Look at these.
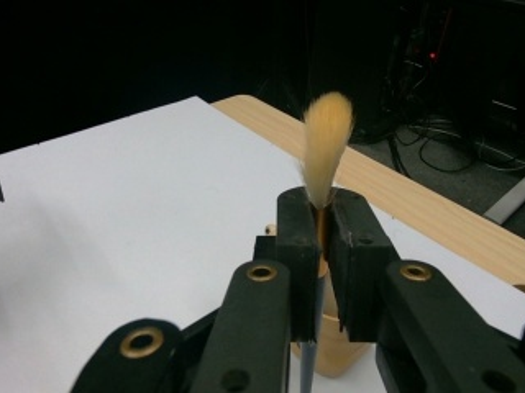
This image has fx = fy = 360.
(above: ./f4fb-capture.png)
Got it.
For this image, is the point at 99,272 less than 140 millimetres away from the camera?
no

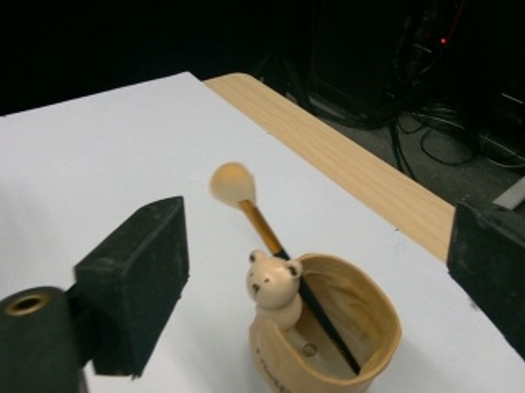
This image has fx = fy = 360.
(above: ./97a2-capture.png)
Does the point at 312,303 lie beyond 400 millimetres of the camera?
no

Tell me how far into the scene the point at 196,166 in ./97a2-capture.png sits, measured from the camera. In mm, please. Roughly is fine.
The camera's distance to the point at 196,166 in ./97a2-capture.png comes out to 393 millimetres.

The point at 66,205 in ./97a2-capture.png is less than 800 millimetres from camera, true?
yes

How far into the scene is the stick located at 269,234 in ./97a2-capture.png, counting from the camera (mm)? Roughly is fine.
Seen from the camera, the stick located at 269,234 in ./97a2-capture.png lies at a depth of 194 millimetres.

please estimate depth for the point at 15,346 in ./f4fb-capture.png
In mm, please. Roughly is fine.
The camera sees the point at 15,346 in ./f4fb-capture.png at a depth of 279 millimetres.

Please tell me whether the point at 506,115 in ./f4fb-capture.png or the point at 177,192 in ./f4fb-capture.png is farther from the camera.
Comparing how far the point at 506,115 in ./f4fb-capture.png and the point at 177,192 in ./f4fb-capture.png are from the camera, the farther is the point at 506,115 in ./f4fb-capture.png.

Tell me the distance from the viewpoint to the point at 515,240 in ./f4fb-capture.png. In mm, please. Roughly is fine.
Along the camera's viewing axis, the point at 515,240 in ./f4fb-capture.png is 372 millimetres out.

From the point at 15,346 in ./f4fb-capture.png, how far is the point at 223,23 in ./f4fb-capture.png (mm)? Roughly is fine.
The distance of the point at 15,346 in ./f4fb-capture.png from the point at 223,23 in ./f4fb-capture.png is about 1223 millimetres.

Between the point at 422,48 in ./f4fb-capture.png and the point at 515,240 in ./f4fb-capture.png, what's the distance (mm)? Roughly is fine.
The vector from the point at 422,48 in ./f4fb-capture.png to the point at 515,240 in ./f4fb-capture.png has a length of 1584 millimetres.

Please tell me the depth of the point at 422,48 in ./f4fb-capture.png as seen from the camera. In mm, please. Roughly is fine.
The distance between the lens and the point at 422,48 in ./f4fb-capture.png is 1666 millimetres.

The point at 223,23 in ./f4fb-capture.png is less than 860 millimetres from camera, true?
no

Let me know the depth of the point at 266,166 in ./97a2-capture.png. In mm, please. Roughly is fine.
Looking through the camera, the point at 266,166 in ./97a2-capture.png is about 397 millimetres away.

